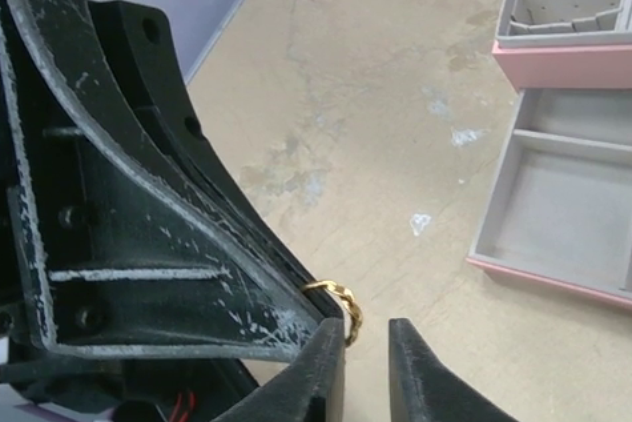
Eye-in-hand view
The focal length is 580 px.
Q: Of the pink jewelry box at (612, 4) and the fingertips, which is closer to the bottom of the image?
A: the fingertips
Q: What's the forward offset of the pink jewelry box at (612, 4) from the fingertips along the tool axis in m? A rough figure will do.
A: 0.23
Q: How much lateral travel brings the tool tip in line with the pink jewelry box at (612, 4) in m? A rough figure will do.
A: 0.13 right
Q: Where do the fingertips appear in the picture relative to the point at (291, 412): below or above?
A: above
